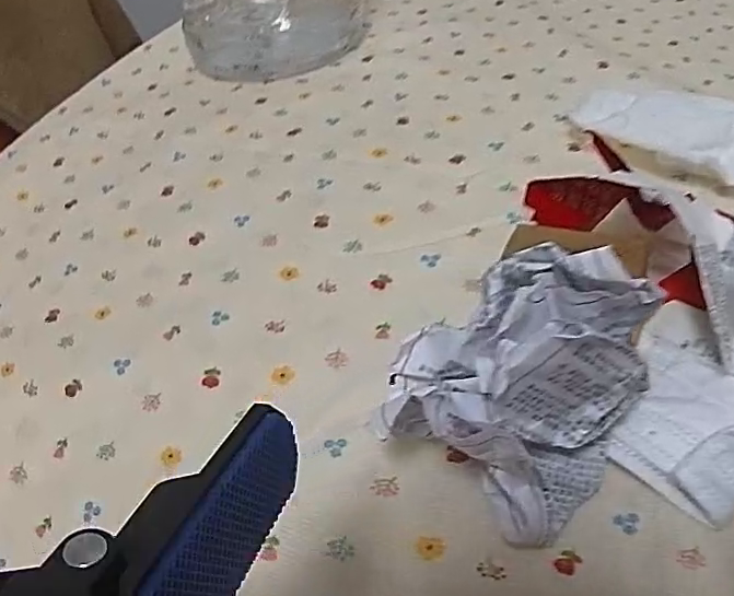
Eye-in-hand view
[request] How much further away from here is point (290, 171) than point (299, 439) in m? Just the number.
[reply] 0.11
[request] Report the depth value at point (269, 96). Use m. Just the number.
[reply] 0.37
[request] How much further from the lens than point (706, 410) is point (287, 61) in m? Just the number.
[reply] 0.20
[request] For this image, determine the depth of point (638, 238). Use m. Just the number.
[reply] 0.20
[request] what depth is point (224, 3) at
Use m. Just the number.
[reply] 0.37
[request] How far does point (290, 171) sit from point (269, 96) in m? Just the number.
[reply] 0.08
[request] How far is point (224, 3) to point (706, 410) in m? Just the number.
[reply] 0.33
